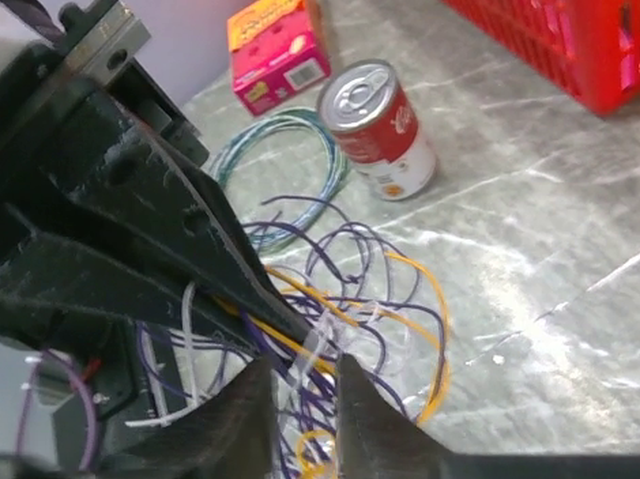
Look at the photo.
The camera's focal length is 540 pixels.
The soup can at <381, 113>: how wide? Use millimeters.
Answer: around 62 millimeters
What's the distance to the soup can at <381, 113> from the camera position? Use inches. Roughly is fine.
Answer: around 15 inches
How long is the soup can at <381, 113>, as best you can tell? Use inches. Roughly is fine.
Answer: around 5 inches
